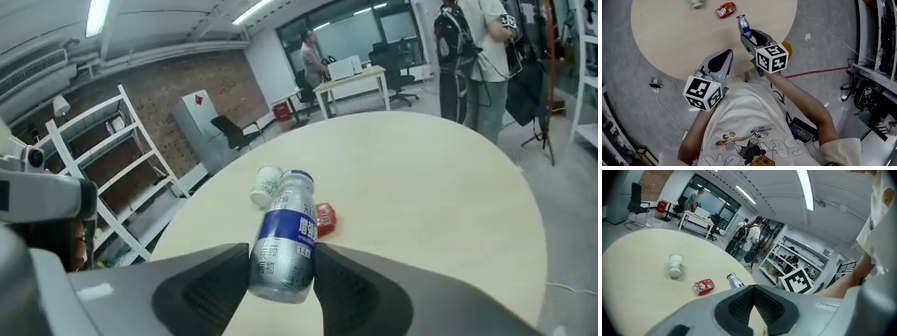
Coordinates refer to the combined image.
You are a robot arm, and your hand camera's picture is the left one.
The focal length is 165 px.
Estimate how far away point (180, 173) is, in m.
2.86
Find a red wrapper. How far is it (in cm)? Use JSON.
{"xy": [324, 217], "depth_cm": 27.2}
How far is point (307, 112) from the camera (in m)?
4.56
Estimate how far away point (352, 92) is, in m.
4.05
